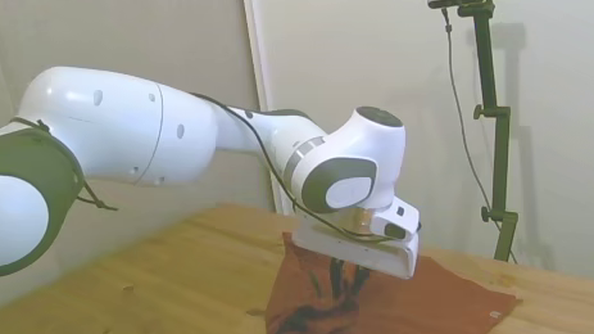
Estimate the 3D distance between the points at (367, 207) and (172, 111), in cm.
33.3
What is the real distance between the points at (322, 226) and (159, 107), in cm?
37.5
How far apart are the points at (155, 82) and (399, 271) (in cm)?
46.5
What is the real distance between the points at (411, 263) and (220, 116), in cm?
35.9
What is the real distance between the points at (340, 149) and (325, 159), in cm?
2.8
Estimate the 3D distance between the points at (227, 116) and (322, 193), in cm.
15.6
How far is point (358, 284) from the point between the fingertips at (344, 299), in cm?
5.6
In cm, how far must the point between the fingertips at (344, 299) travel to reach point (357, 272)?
7.5
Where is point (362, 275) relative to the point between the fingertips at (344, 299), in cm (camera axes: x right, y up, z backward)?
2.4, 5.3, 4.8
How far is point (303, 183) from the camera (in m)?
0.640
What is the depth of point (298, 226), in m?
0.803
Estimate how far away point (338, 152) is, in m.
0.649
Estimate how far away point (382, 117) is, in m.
0.676
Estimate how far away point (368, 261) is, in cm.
78.2
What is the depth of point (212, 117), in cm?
54.1
